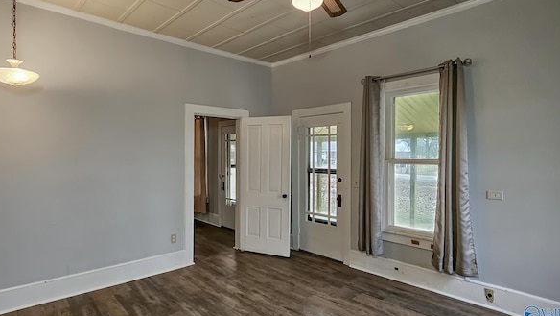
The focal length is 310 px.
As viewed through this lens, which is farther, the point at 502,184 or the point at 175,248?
the point at 175,248

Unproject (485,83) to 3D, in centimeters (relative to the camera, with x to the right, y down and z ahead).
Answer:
(207, -75, 314)

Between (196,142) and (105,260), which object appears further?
(196,142)

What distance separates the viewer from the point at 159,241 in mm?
4053

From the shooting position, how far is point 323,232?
15.3 feet

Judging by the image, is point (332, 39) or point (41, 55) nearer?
point (41, 55)

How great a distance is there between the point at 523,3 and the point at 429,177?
6.20 feet

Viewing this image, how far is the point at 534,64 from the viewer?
287cm

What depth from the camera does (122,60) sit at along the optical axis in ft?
12.3

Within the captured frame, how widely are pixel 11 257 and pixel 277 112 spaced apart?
3829mm

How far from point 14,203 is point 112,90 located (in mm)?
1522

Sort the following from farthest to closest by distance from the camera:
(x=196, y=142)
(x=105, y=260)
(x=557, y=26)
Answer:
(x=196, y=142), (x=105, y=260), (x=557, y=26)

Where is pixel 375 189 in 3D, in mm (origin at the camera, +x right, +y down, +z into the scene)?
(1173, 389, 3838)

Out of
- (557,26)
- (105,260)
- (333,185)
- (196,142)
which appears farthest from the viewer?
(196,142)

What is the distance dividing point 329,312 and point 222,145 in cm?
428

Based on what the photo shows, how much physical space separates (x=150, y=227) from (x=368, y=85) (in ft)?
10.8

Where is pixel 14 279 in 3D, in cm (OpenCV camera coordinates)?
(-262, 120, 307)

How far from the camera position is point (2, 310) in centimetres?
298

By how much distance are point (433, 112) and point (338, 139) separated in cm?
130

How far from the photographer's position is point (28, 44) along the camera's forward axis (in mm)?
3152

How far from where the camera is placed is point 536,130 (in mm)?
2863

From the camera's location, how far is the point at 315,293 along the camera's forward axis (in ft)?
11.3

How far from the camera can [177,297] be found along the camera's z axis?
11.0 ft
